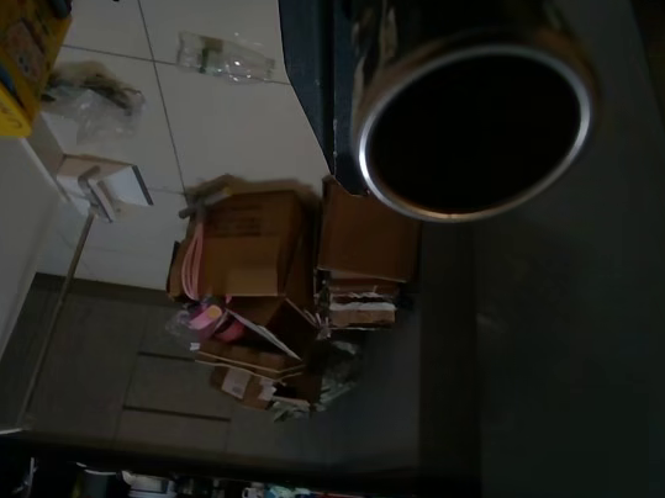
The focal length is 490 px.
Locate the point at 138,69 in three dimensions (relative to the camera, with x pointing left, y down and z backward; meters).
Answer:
(0.431, -0.399, -1.077)

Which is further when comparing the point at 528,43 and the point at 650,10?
the point at 650,10

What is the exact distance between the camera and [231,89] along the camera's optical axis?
43.45 inches

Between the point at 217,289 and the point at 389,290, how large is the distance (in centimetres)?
47.0

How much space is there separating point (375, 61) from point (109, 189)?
1.560 meters

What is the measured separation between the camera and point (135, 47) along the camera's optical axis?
102.4 cm

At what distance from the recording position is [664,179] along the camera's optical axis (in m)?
0.506

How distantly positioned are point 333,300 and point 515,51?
1224 mm

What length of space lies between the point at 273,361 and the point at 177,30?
907 mm

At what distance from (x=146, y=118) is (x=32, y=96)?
0.373 m

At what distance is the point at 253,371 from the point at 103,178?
0.712m

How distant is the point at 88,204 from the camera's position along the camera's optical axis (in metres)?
1.449

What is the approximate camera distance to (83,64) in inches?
42.25

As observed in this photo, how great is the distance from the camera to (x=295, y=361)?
147.3 centimetres

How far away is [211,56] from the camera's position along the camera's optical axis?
99.8 centimetres

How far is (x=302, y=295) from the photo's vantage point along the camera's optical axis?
1371 mm

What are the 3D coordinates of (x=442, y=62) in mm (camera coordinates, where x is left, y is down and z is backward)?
(-16, -28, -72)

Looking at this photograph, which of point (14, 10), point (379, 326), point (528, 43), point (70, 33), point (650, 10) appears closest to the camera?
point (528, 43)

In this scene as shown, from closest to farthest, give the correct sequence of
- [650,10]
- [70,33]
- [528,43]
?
1. [528,43]
2. [650,10]
3. [70,33]

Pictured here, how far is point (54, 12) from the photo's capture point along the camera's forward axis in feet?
3.015

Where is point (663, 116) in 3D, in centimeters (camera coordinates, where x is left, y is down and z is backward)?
(-35.6, -14.3, -52.1)

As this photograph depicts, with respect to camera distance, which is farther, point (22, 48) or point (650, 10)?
point (22, 48)
